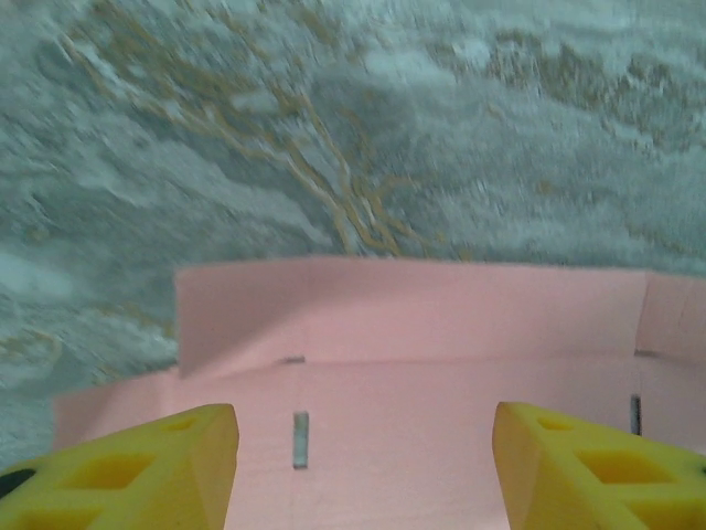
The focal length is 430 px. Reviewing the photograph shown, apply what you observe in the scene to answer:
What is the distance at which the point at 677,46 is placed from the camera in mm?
208

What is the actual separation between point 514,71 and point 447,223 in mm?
75

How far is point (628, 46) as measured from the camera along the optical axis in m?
0.20

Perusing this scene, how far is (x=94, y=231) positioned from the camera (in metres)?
0.14

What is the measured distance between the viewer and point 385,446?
0.531 ft

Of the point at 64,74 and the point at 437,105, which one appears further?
the point at 437,105

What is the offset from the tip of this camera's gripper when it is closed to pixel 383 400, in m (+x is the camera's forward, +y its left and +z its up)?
(0.070, -0.008, -0.016)

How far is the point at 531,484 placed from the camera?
0.07m

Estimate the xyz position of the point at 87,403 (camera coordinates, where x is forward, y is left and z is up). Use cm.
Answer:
(14.0, 8.8, -4.5)

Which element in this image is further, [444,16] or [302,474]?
[444,16]

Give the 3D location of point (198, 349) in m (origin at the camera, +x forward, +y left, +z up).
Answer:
(0.144, 0.053, -0.028)

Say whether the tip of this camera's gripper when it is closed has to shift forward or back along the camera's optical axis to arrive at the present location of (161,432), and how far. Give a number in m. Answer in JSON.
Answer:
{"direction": "back", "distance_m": 0.017}

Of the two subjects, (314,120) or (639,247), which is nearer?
(314,120)

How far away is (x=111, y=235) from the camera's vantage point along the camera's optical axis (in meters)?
0.14

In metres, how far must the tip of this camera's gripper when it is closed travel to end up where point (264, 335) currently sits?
0.07

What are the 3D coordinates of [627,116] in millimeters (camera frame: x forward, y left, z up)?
(198, -124, 69)

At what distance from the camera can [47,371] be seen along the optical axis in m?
0.14

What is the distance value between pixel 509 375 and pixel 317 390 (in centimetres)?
7.8

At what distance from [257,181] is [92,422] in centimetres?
9.7

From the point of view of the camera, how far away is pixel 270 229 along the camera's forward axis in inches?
6.19

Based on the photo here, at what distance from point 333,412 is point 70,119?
136 mm

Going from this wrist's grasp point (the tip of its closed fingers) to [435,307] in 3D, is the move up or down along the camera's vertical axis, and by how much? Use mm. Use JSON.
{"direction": "up", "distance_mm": 19}

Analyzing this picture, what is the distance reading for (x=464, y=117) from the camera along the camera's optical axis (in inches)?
7.03

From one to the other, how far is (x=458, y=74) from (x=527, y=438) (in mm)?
152

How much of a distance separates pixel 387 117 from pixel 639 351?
15.0 cm
